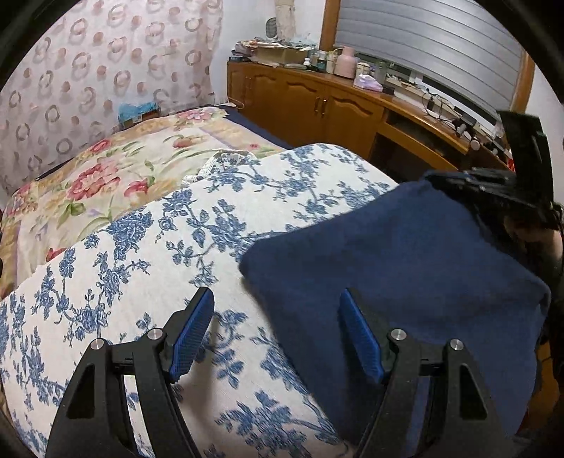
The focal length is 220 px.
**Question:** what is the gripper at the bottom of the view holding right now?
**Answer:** nothing, its jaws are open

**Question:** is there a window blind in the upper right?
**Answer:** Yes, a grey slatted blind covers the window there.

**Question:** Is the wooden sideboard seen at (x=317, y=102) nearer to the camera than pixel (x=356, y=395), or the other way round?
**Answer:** pixel (x=356, y=395)

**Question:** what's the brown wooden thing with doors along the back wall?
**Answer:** It's a wooden cabinet with a cluttered top.

